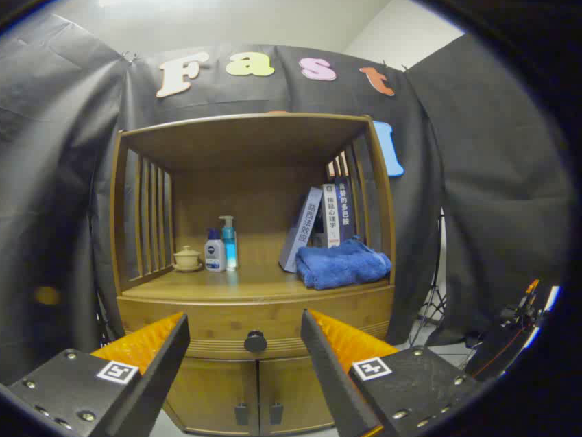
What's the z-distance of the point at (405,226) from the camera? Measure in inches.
36.1 inches
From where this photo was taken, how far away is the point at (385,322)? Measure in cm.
38.2 centimeters
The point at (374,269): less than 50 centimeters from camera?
yes
